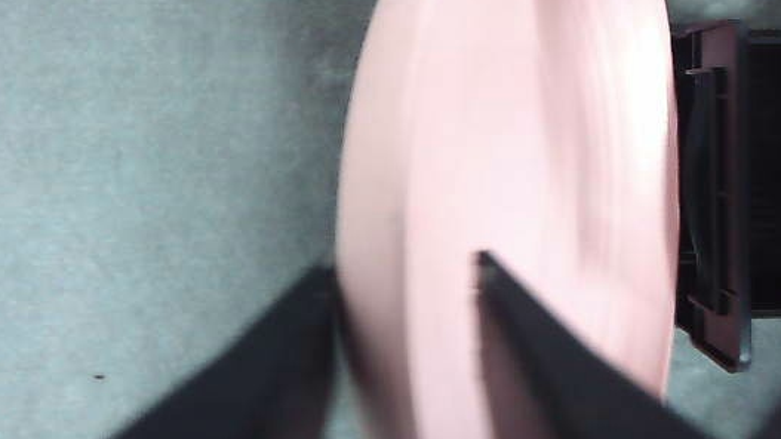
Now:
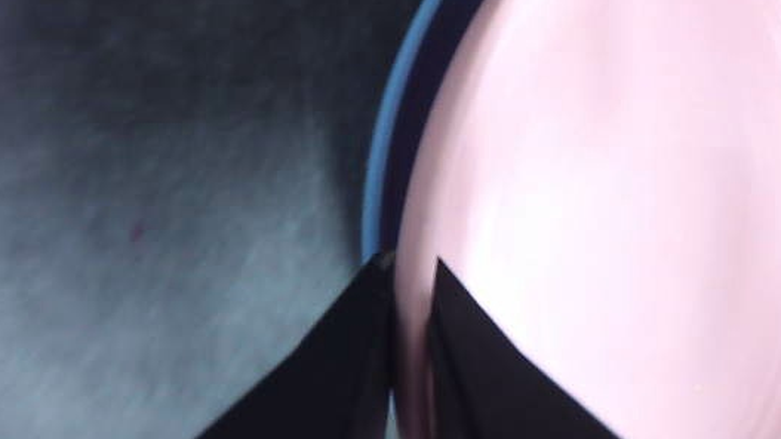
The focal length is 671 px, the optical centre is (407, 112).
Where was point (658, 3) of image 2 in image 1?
out of view
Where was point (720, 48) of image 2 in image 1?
out of view
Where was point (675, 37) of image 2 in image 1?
out of view
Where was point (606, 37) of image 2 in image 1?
out of view
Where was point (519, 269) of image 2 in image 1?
out of view
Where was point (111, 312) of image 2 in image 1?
out of view
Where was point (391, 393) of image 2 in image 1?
on the gripper
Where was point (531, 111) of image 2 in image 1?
out of view
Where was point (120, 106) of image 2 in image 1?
out of view
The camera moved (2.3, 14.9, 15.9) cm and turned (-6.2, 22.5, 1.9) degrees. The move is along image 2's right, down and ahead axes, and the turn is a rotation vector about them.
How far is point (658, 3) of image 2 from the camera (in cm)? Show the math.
Match in image 1: out of view, so can't triangulate
Depth: about 19.0 cm
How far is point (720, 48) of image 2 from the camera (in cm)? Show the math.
Match in image 1: out of view, so can't triangulate
Depth: about 20.4 cm
